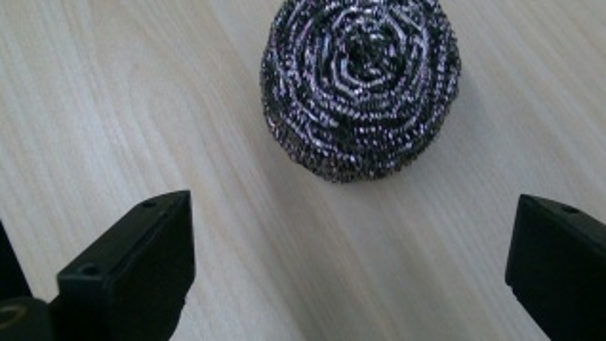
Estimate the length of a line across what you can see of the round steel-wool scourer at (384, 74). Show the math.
True span ≈ 5.5 cm
Edges: (262, 86), (459, 68)
Span in the image = √((459 - 262)² + (86 - 68)²) = 198 px
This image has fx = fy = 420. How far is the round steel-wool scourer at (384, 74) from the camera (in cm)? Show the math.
Distance = focal length · true span / span in the image = 420 · 5.5 / 198 = 11.7 cm
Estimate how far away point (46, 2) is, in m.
0.163
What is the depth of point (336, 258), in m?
0.142
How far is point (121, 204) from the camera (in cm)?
14.9
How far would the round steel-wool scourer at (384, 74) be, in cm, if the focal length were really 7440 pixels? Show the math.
Distance = focal length · true span / span in the image = 7440 · 5.5 / 198 = 206.7 cm
